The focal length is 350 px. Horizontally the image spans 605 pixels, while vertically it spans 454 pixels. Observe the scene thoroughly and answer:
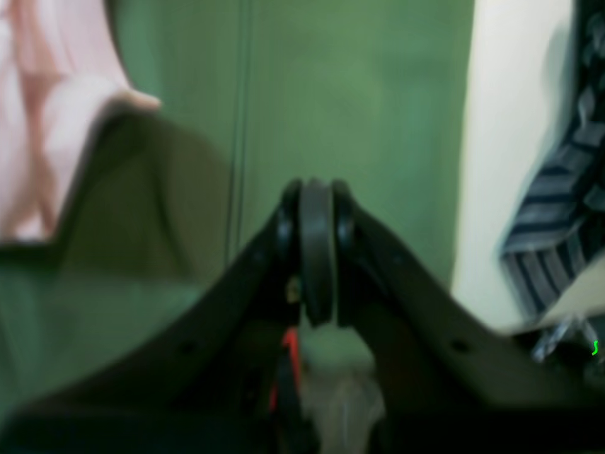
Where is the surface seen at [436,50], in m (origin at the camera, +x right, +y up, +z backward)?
(0.097, 0.128, -0.244)

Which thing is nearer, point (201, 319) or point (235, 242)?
point (201, 319)

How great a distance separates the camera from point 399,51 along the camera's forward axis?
235 mm

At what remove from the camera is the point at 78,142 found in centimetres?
18.5

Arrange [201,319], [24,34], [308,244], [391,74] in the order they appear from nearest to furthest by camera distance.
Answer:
[201,319], [308,244], [24,34], [391,74]

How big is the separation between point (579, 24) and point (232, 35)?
0.986ft

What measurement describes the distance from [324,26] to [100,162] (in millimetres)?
155

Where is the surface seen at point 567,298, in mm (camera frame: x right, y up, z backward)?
(276, -75, -338)

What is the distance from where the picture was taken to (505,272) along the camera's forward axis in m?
0.304

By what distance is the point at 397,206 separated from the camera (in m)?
0.252

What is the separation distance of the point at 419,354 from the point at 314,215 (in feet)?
0.147

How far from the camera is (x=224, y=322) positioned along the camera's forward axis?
0.217ft

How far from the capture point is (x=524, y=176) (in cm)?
29.1

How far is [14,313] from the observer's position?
7.41 inches

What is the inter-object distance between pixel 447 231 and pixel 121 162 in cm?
23.0

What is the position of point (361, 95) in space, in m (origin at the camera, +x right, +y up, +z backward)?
(0.040, 0.089, -0.232)

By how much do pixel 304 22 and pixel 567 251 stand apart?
29.7cm

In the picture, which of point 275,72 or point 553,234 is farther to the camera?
point 553,234

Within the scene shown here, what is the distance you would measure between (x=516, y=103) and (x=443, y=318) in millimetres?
288

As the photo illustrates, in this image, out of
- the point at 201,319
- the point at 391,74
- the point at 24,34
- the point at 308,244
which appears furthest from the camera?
the point at 391,74

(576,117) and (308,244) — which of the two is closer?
(308,244)

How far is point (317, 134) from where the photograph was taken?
22.6 centimetres

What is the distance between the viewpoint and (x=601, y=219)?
28.2 cm
